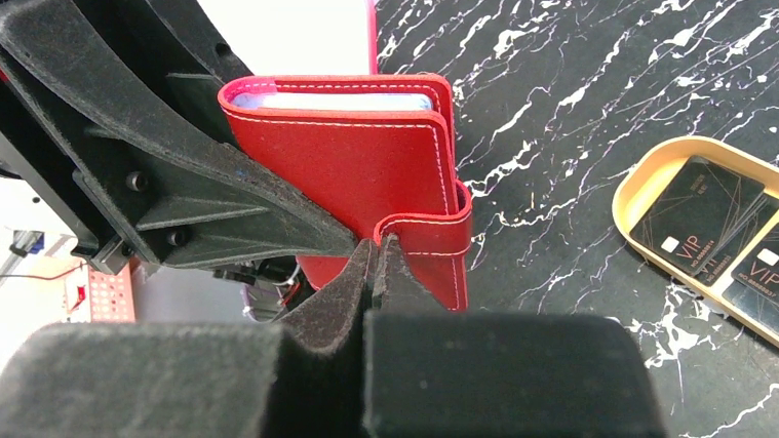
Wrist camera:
- From the wallet seen at (x=366, y=160), how far is the dark card seen at (x=693, y=217), in inches?
= 12.9
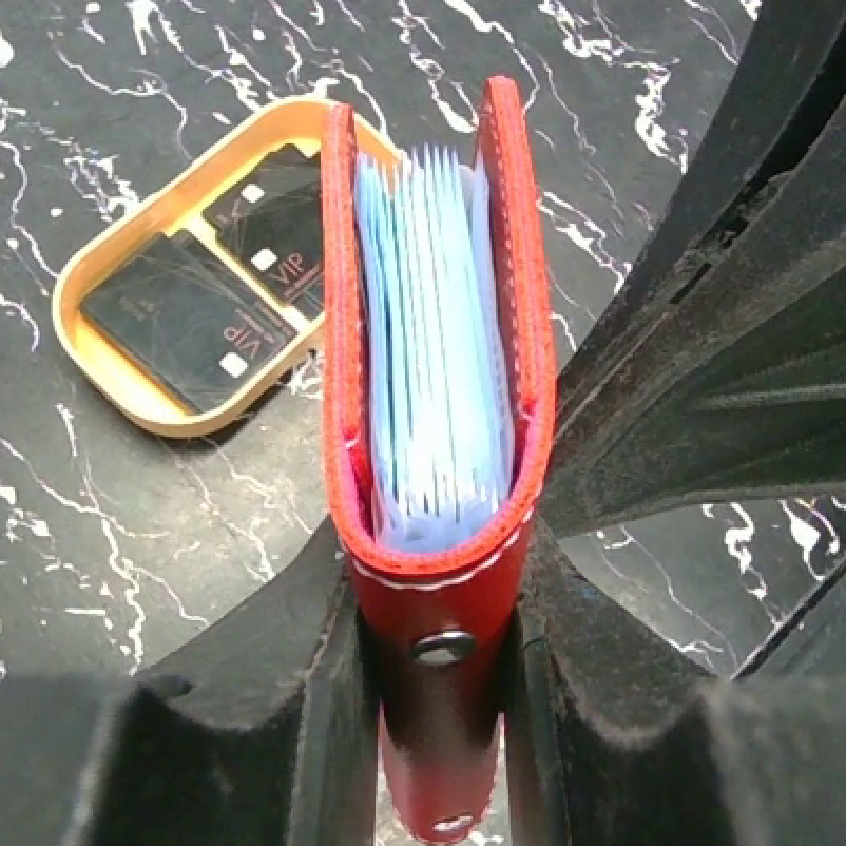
- From the dark card seen at (x=182, y=315), how far is the tan tray seen at (x=287, y=125), in inches?
= 4.8
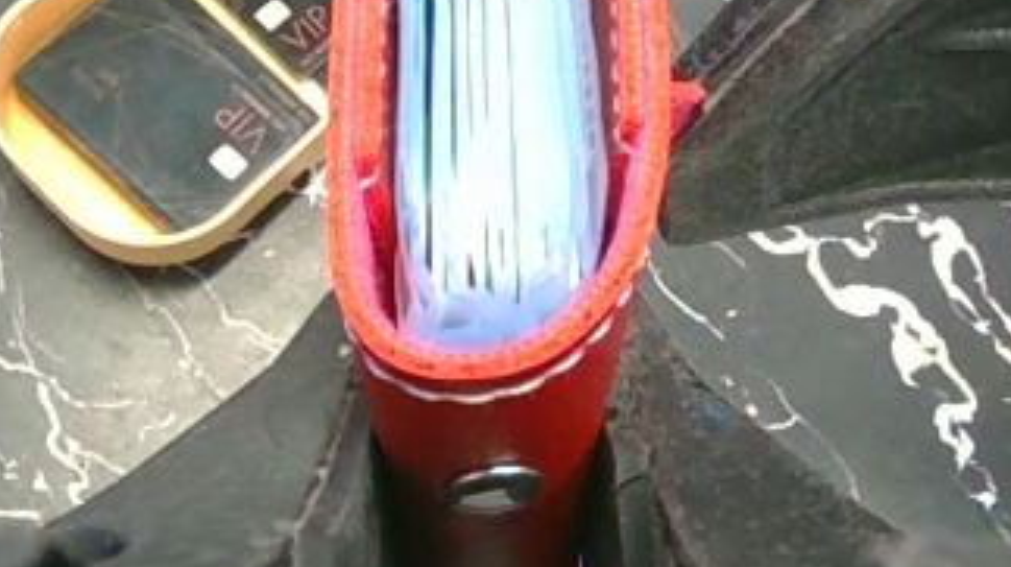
- From the dark card seen at (x=151, y=89), how far is the wallet seen at (x=483, y=415), in inches?
= 16.0
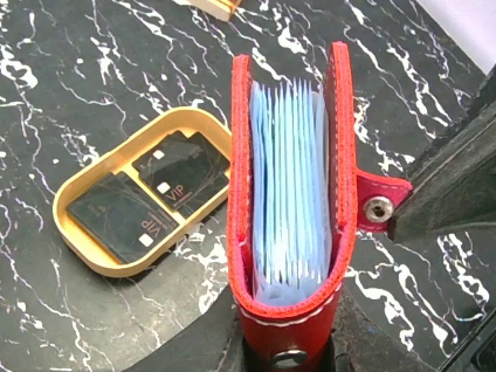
- From the dark card seen at (x=119, y=214), how far is the wallet seen at (x=284, y=330), in inches?
= 16.9
